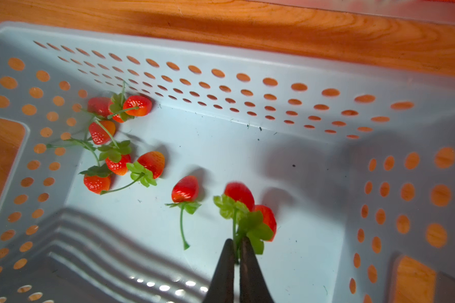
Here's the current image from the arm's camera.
in-plane offset from the tool axis to the strawberry seen at [136, 101]	Left 0.101m, then up 0.052m.
tool tip to the green stem seen at [103, 192]	0.155m.
approach-axis distance from the gripper tips to the strawberry seen at [136, 101]	0.108m.
